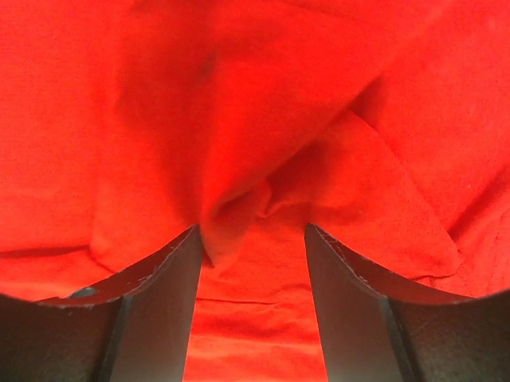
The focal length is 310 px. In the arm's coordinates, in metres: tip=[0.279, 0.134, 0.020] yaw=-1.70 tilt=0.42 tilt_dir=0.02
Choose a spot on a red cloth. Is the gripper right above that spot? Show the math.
Red cloth: pixel (252, 119)
Where the gripper would land: (253, 231)
Error right in the image ≈ 0.001 m
Error up in the image ≈ 0.056 m
Image right, in the arm's axes = (cos(yaw), sin(yaw)) = (cos(-1.70), sin(-1.70)) = (-0.129, -0.992)
Image up, in the arm's axes = (-sin(yaw), cos(yaw)) = (0.992, -0.129)
Move = error right × image right + error up × image up = 0.001 × (-0.129, -0.992) + 0.056 × (0.992, -0.129) = (0.055, -0.008) m
New position = tip + move = (0.279, 0.134) + (0.055, -0.008) = (0.334, 0.126) m
Length of the move = √(0.055² + (-0.008)²) = 0.056 m
Lined up (within 0.02 m)? 0.056 ≥ 0.02, so no
